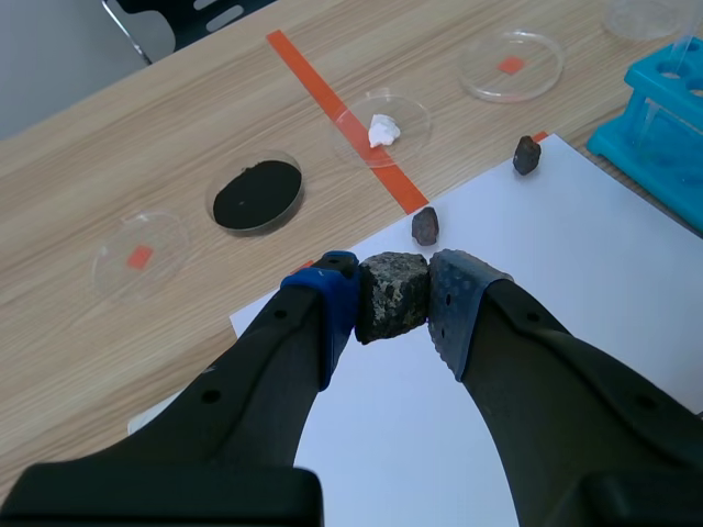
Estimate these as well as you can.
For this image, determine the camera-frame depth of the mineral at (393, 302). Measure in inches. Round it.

That's 6 inches.

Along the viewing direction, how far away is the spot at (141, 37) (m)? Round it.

About 1.00 metres from the camera.

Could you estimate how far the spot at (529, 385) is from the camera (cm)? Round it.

10 centimetres or so.

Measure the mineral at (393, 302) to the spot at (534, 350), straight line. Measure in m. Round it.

About 0.05 metres.

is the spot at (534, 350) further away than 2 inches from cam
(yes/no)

Yes

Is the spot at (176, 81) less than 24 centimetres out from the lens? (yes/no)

No

